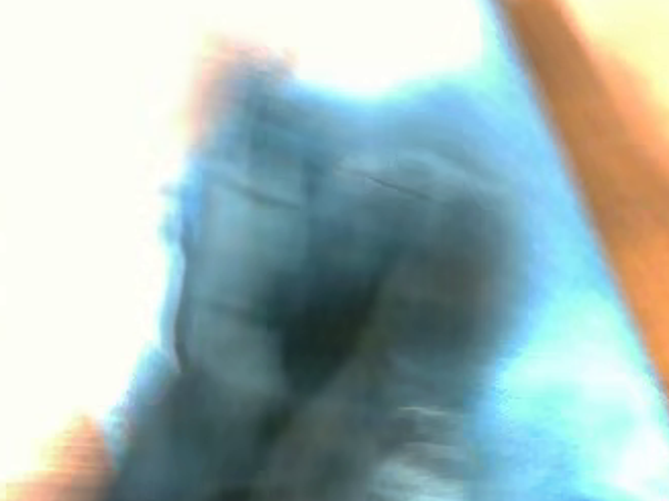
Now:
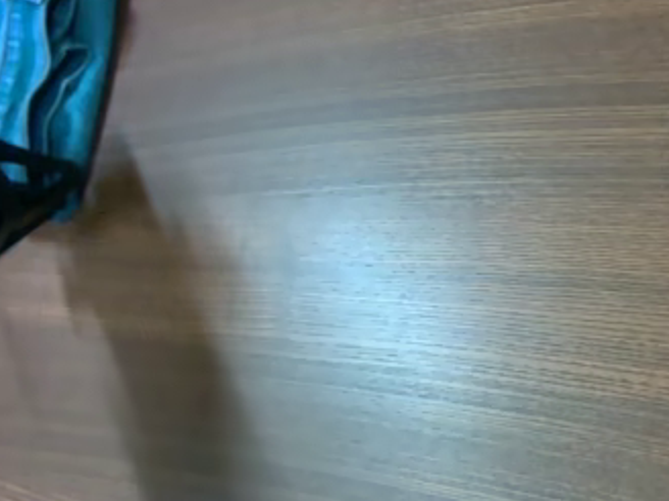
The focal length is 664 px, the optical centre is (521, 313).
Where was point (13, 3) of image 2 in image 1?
out of view
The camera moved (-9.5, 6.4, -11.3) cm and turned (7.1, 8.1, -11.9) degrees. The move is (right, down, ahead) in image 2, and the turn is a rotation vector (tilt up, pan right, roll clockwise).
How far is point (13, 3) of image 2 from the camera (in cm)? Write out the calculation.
Same point in image 1: out of view, so can't triangulate
Estimated depth: about 48.5 cm
